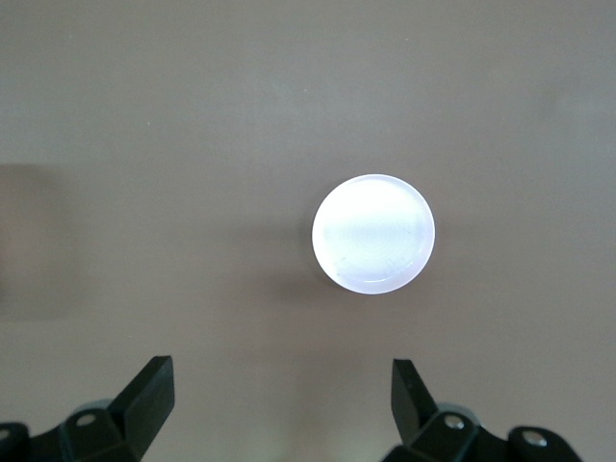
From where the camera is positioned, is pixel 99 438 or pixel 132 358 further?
pixel 132 358

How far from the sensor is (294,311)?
23.99 inches

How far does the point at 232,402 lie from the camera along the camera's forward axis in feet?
2.10

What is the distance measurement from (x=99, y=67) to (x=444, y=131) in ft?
1.70

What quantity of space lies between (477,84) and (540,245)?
0.27m

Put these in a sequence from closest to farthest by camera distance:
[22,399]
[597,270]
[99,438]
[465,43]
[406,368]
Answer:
[99,438] → [406,368] → [465,43] → [597,270] → [22,399]

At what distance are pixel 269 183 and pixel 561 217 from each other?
45.6cm

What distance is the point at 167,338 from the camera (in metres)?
0.62

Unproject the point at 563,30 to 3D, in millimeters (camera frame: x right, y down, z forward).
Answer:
(359, -287, 523)

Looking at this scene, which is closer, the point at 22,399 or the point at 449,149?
the point at 449,149

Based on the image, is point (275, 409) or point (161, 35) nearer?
point (161, 35)

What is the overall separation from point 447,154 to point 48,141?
0.61 metres

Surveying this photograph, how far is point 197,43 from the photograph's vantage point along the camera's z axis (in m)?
0.54

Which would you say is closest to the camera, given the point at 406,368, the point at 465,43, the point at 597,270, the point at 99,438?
the point at 99,438

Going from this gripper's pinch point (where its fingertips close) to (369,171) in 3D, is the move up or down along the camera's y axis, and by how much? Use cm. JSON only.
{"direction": "up", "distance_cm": 15.2}

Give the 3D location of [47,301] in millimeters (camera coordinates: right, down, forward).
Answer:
(-437, 115, 614)

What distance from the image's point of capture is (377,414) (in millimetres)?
640

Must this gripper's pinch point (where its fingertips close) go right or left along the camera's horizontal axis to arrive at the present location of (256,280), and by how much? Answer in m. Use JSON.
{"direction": "left", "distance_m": 0.076}

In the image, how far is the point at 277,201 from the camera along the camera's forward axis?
0.58 m

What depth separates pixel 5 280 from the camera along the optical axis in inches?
23.95

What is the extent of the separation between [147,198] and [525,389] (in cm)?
69.7

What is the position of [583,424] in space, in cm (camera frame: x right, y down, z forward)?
(47.0, 33.1, 63.5)

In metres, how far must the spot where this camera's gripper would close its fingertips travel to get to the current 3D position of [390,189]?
0.44

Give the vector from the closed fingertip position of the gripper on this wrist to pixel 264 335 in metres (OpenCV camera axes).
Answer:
(-0.066, 0.111, 0.454)

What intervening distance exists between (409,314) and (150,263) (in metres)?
0.43

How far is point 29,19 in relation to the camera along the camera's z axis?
1.757ft

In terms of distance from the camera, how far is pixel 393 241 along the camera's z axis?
57.9 centimetres
